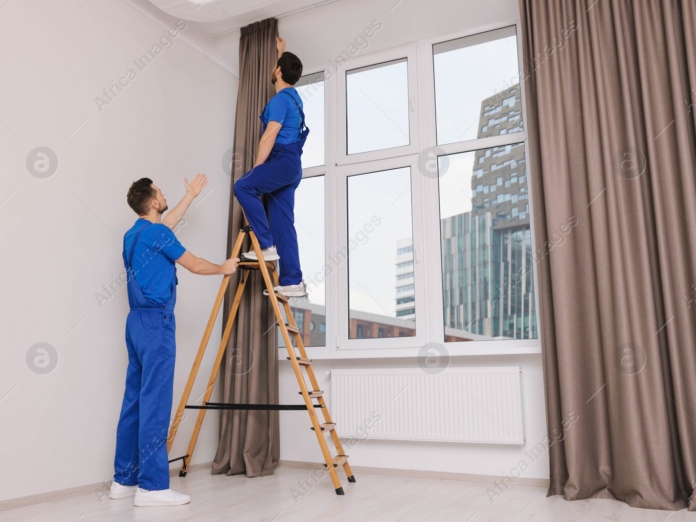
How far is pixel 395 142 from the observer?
3741 mm

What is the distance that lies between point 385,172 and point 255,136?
0.95 m

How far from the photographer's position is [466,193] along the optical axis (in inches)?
138

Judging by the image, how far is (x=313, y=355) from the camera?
11.6 ft

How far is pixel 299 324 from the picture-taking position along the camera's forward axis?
3.77 metres

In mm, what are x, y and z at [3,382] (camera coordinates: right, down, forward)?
(-1555, 550, 2346)

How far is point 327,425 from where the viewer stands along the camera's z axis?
2.86 metres

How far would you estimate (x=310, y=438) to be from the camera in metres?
3.44

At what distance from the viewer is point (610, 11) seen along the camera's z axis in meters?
2.91

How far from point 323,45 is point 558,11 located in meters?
1.60

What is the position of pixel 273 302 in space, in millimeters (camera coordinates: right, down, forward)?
(-412, 229, 2903)

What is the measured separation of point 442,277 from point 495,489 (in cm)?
129

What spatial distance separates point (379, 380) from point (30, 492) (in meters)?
1.92

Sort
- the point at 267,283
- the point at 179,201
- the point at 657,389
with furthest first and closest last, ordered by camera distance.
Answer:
1. the point at 179,201
2. the point at 267,283
3. the point at 657,389

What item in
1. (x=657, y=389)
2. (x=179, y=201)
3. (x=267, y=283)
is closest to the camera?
(x=657, y=389)

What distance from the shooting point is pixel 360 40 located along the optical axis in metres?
3.77

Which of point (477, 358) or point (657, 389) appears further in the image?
point (477, 358)

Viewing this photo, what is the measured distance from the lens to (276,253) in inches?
120

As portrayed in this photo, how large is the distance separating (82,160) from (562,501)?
9.86 ft

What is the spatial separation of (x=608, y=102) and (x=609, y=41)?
350 mm

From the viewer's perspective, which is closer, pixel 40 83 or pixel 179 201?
pixel 40 83

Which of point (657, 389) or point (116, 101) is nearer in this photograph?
point (657, 389)

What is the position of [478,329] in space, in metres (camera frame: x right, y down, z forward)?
(0.81, 0.43, 3.31)
